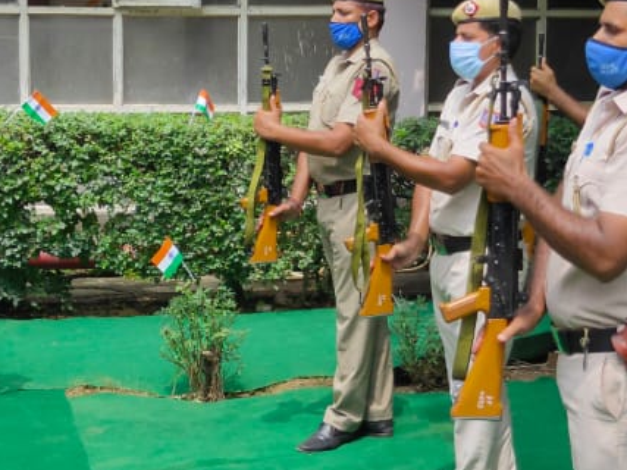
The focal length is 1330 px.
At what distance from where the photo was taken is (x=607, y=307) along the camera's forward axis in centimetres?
350

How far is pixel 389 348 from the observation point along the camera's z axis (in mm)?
6266

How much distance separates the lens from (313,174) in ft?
20.7

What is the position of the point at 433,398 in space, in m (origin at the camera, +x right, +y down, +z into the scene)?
(0.62, 0.85, 6.99)

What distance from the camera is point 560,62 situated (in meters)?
10.9

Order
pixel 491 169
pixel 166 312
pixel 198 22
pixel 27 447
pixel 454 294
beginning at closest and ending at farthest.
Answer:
pixel 491 169 < pixel 454 294 < pixel 27 447 < pixel 166 312 < pixel 198 22

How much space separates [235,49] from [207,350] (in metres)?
4.05

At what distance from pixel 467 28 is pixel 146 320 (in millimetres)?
4223

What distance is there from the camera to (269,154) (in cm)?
684

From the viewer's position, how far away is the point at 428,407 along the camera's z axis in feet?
22.3

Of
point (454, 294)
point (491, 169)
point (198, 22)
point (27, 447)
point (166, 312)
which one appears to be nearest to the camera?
point (491, 169)

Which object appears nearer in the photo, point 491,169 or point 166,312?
point 491,169

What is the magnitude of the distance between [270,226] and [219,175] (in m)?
2.84

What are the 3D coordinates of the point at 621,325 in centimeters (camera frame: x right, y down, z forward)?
(80, 23, 349)

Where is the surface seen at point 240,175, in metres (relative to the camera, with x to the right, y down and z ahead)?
(-0.49, -0.40, 8.91)

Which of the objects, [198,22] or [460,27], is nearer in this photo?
[460,27]

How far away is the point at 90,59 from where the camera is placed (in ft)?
33.3

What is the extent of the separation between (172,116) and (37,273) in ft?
4.62

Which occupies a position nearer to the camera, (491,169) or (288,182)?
(491,169)

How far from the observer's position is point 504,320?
12.4 ft

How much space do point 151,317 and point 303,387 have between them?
1.86m

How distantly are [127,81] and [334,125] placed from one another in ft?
16.1

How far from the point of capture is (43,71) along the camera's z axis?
396 inches
